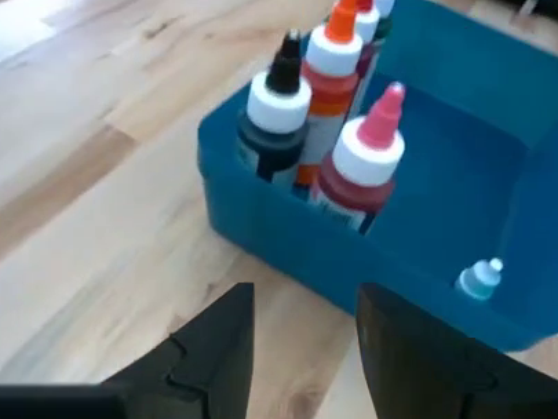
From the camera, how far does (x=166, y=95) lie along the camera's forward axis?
333 millimetres

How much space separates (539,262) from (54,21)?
0.392 m

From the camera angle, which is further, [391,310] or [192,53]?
[192,53]

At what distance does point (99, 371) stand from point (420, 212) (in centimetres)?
22.1

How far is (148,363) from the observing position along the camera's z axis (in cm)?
6.5

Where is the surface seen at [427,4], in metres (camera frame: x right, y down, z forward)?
(0.117, -0.162, 0.360)

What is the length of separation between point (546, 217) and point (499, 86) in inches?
6.07

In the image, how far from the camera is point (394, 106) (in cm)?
17.2

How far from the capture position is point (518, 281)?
0.246 metres

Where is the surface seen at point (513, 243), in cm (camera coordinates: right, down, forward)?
(14.9, 2.2, 28.5)

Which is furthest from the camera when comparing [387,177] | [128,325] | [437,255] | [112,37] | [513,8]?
[513,8]

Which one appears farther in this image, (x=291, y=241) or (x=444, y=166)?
(x=444, y=166)

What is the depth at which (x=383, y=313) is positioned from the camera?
85mm

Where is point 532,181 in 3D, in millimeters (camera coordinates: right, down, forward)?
(180, -20, 321)

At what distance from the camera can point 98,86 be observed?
0.325 metres

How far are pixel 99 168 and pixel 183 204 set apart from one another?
59mm

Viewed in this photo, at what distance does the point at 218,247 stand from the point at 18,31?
25.2 centimetres

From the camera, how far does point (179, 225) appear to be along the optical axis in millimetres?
262

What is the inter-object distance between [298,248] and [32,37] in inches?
11.04

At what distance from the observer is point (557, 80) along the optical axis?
1.141 feet

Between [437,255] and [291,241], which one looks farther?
[437,255]

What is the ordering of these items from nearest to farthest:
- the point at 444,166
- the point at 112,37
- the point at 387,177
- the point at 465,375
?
the point at 465,375 < the point at 387,177 < the point at 444,166 < the point at 112,37

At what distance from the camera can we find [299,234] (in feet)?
0.713
